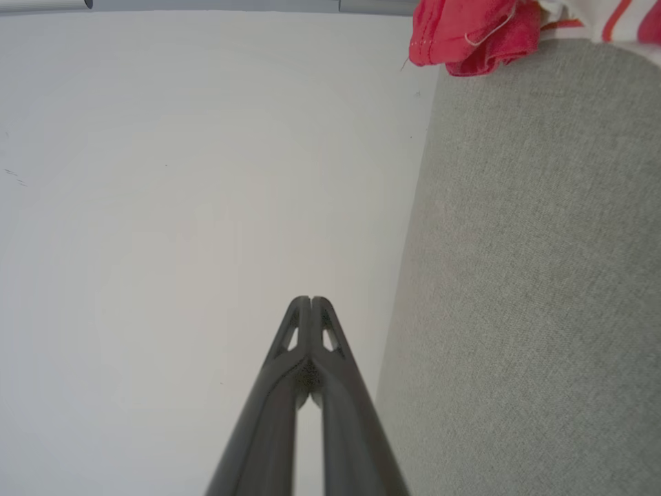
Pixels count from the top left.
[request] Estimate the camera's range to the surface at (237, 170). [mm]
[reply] Roughly 537 millimeters from the viewpoint.
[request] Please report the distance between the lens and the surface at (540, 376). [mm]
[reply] Around 183 millimeters.
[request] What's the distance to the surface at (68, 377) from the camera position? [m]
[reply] About 0.641 meters from the camera.
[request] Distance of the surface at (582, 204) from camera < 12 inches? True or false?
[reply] True.
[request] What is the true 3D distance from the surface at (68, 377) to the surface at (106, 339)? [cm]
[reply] approx 12.5 centimeters
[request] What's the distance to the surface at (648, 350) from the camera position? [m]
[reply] That's 0.130 meters.
